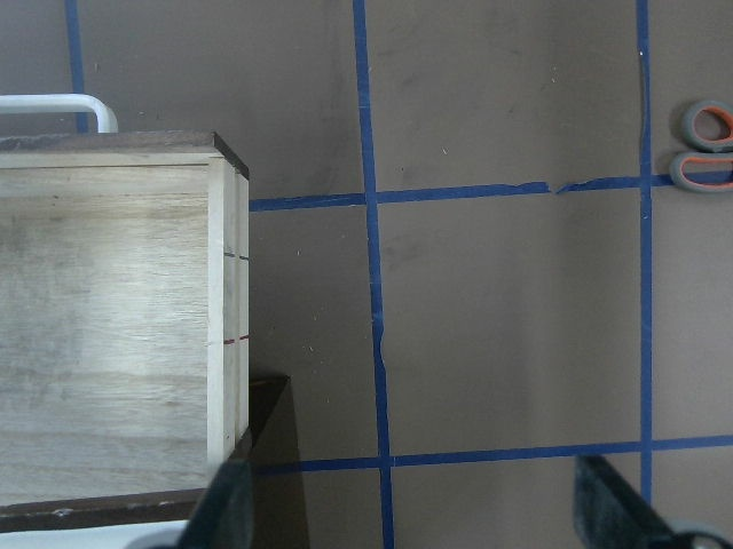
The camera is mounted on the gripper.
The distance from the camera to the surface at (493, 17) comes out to 44.3 cm.
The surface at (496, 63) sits 44.7 cm from the camera.
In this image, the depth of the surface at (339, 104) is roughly 45.1 cm.
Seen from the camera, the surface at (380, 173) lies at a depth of 45.7 cm.
